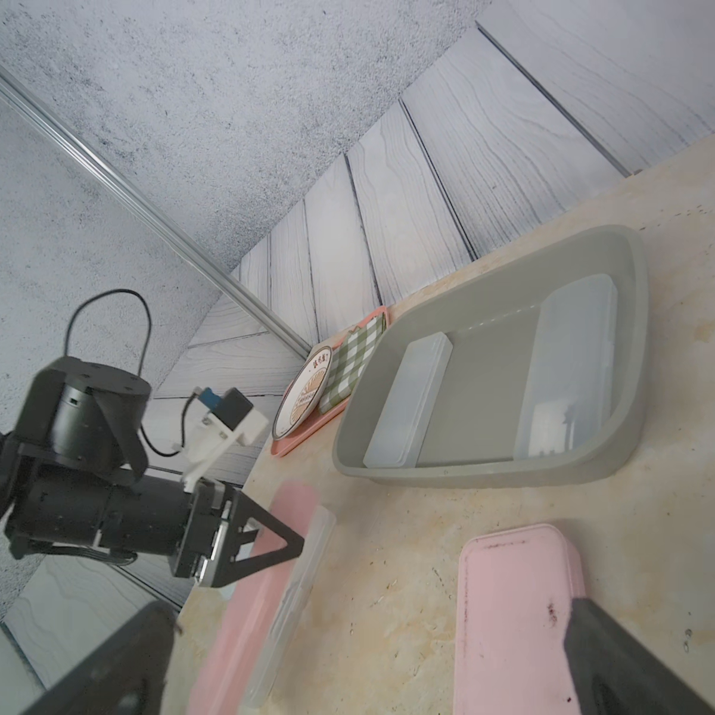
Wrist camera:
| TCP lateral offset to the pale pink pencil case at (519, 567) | 10.4 centimetres right |
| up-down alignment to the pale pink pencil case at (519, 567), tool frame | 15.2 centimetres down |
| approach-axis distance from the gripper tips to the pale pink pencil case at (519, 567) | 13.8 centimetres |
